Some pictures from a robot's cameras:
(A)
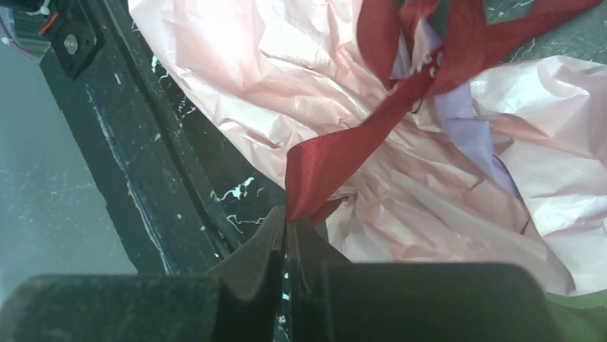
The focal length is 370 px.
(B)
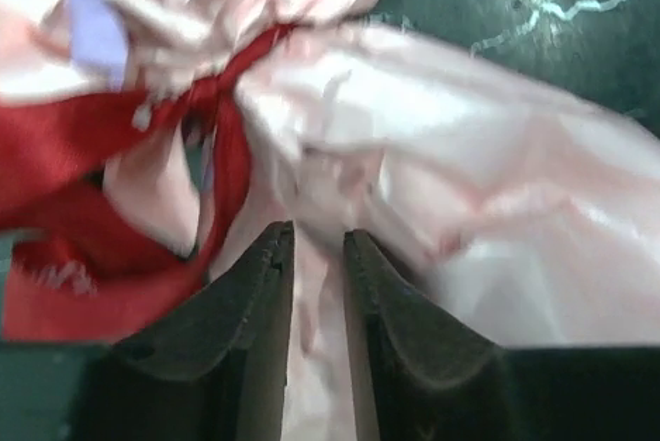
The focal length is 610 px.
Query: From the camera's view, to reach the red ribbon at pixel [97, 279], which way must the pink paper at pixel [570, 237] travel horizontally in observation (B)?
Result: left
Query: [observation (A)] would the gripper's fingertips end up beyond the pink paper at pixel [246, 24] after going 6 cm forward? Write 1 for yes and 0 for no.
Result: 0
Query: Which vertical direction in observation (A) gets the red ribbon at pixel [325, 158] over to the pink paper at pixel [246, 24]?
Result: up
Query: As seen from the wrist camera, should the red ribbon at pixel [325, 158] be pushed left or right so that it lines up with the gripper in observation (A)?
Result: left
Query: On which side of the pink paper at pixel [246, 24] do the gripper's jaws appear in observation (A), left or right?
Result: right
